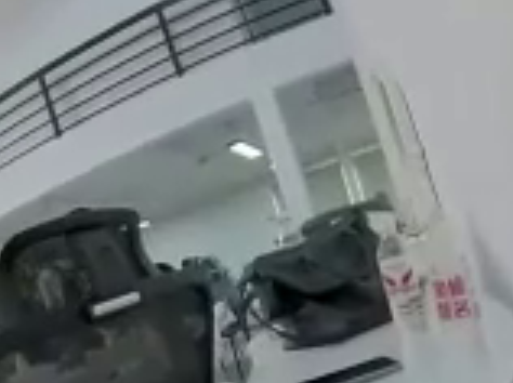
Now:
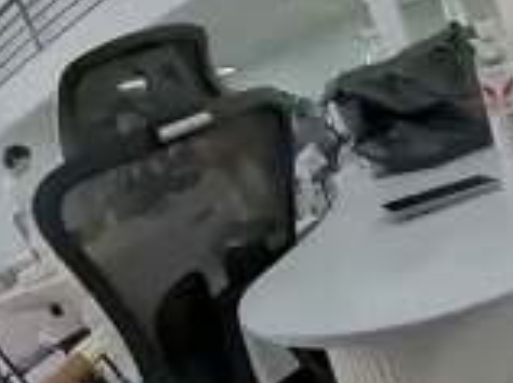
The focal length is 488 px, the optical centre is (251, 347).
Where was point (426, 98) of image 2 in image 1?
[333, 280]
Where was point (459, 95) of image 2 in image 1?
[361, 276]
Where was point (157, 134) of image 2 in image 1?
[90, 311]
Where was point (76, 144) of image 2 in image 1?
[13, 314]
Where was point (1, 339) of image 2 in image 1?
out of view
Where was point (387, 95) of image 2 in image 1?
[298, 277]
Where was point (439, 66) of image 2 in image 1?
[344, 250]
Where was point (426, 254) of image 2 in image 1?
out of view
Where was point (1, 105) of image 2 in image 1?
out of view
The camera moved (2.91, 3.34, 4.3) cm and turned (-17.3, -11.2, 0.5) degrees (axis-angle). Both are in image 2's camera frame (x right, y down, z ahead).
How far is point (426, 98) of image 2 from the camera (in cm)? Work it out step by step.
Same point in image 1: (333, 280)
Lens distortion: too large to triangulate
Depth ≈ 84.6 cm
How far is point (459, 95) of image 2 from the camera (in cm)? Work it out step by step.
Same point in image 1: (361, 276)
Lens distortion: too large to triangulate
Depth ≈ 84.8 cm
